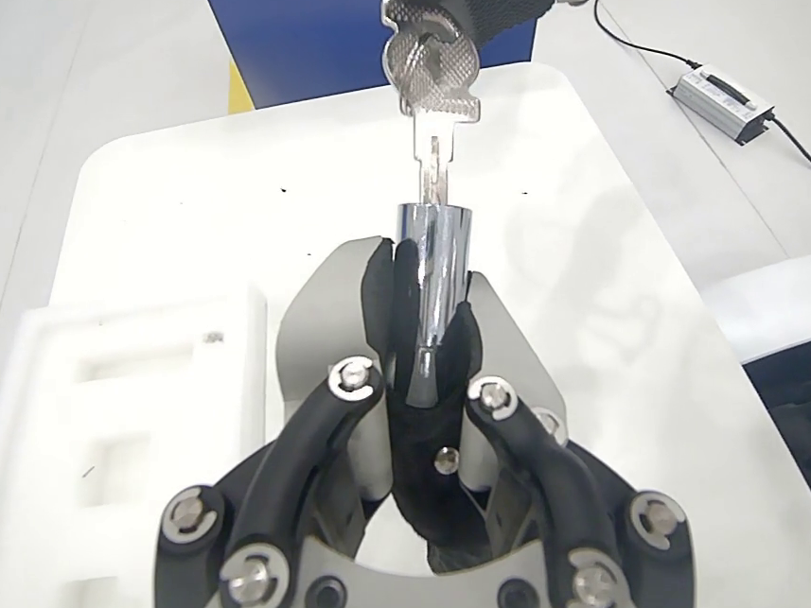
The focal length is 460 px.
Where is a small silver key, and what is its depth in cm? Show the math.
Location: (432, 66)
Endpoints: (429, 8), (437, 202)
Apparent size = √((437 - 429)² + (202 - 8)²) = 194 px
Actual size ≈ 4.6 cm
Depth = focal length × actual size / apparent size = 460 × 4.6 / 194 = 10.9 cm
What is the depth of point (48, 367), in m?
0.357
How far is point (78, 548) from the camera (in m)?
0.293
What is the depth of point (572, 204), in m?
0.457
